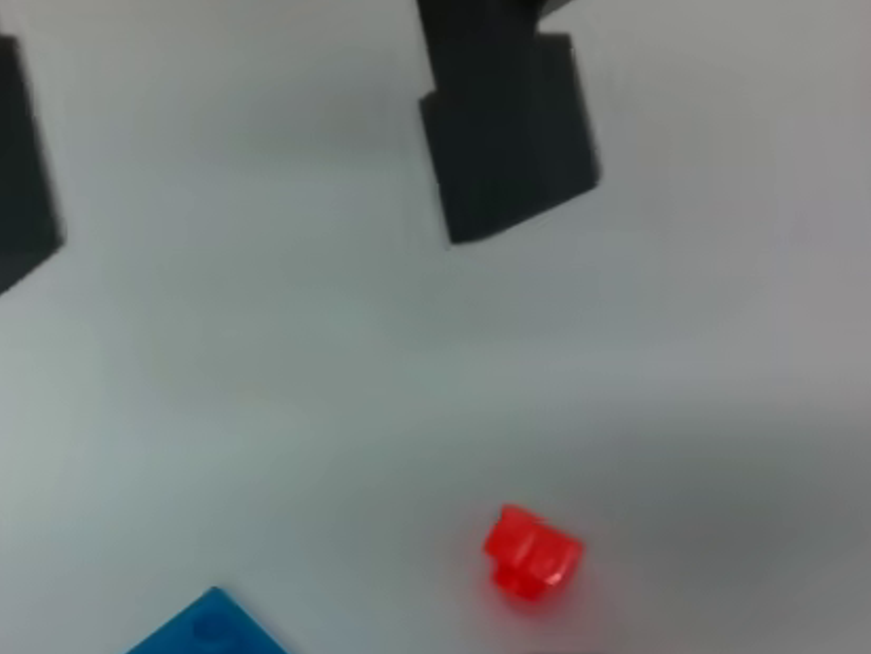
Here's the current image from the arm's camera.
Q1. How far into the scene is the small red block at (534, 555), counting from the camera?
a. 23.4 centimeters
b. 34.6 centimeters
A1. a.

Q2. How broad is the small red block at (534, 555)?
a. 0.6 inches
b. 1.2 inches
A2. a.

